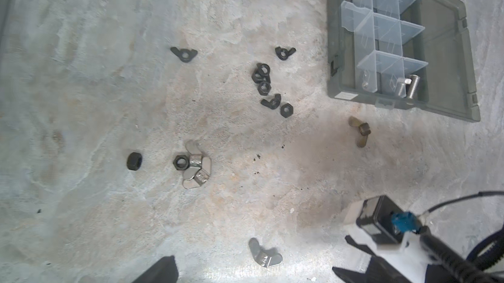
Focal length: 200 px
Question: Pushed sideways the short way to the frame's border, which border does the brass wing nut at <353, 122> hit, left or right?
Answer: Right

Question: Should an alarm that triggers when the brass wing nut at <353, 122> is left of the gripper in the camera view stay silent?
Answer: Yes

